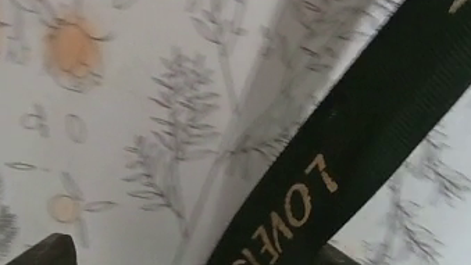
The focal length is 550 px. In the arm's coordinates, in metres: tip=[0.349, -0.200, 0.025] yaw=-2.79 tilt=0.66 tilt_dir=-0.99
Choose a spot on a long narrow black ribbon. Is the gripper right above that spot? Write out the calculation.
Long narrow black ribbon: pixel (434, 46)
Where the gripper would land: (197, 231)
Offset right in the picture: about 0.057 m
Offset up in the picture: about 0.053 m
Picture right, in the arm's axes = (cos(yaw), sin(yaw)) = (cos(-2.79), sin(-2.79)) = (-0.939, -0.344)
Picture up, in the arm's axes = (-sin(yaw), cos(yaw)) = (0.344, -0.939)
Move = offset right * picture right + offset up * picture up = 0.057 * (-0.939, -0.344) + 0.053 * (0.344, -0.939) = (-0.035, -0.069) m
Target = tip + move = (0.349, -0.200) + (-0.035, -0.069) = (0.314, -0.269) m
Length of the move = sqrt((-0.035)^2 + (-0.069)^2) = 0.077 m
Lined up (within 0.02 m)? 0.077 >= 0.02, so no
